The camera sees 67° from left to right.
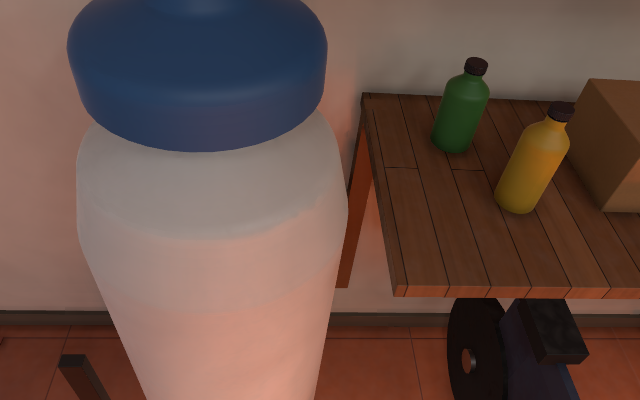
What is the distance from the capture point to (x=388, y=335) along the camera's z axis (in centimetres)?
220.0

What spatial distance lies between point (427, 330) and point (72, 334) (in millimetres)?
1567

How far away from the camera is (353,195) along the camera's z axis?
1.507 m

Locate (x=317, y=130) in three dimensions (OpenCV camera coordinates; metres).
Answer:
(-0.005, -0.133, 0.928)

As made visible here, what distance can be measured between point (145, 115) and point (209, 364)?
0.560 meters

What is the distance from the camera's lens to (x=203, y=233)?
75.9 centimetres

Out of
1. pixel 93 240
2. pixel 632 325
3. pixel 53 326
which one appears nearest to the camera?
pixel 93 240

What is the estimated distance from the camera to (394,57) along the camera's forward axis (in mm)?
1257

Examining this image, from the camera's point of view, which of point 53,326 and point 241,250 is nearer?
point 241,250

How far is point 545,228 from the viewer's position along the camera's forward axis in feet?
3.369

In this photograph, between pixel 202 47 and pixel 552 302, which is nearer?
pixel 202 47

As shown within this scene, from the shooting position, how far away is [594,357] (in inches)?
87.06

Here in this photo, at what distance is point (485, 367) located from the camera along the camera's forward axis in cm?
169.6

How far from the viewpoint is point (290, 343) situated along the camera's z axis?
3.415 feet

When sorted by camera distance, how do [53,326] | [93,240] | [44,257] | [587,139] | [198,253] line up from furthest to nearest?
1. [53,326]
2. [44,257]
3. [587,139]
4. [93,240]
5. [198,253]

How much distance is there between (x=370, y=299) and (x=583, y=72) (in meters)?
1.208

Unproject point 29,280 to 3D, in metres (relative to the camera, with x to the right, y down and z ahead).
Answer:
(-1.134, 0.314, 1.888)

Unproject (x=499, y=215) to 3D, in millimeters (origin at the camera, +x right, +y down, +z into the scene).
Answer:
(387, 33, 1042)

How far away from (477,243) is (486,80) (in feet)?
1.808

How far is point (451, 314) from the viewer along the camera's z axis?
203.2 cm

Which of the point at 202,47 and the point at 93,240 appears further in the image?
the point at 93,240

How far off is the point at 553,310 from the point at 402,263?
0.688 metres

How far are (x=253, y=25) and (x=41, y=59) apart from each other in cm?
81.2
